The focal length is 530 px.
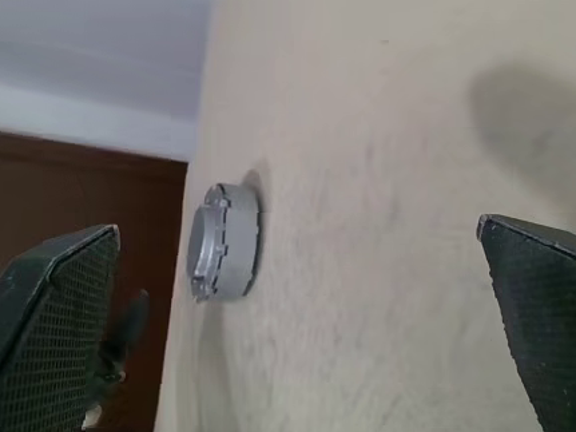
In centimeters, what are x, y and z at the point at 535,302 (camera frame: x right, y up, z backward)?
(4.0, -1.4, -8.9)

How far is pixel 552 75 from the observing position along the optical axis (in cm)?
14.7

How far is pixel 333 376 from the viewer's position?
26.2cm

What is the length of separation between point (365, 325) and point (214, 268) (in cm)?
19.5

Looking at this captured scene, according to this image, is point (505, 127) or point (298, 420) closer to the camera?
point (505, 127)

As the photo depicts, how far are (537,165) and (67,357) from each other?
130 mm

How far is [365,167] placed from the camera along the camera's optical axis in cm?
25.3

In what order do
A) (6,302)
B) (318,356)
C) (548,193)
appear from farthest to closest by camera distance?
(318,356) > (548,193) > (6,302)

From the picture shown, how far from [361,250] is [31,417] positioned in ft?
0.640

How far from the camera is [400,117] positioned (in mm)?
225

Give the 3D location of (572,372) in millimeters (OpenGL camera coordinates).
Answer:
(41, -22, -79)

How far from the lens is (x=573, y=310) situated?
0.258 ft

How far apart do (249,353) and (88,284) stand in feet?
1.068

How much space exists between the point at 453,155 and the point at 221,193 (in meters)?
0.263

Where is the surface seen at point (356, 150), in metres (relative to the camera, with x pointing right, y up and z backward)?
(0.034, 0.033, -0.264)

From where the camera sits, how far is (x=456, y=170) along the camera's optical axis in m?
0.186

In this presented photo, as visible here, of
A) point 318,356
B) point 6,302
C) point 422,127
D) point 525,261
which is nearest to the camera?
point 6,302

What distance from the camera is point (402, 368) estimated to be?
0.677 ft

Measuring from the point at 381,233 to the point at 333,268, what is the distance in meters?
0.050

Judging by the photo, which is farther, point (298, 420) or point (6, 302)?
point (298, 420)

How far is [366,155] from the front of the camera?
0.828ft

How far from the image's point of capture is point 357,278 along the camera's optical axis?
250mm

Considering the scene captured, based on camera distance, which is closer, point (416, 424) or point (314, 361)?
point (416, 424)
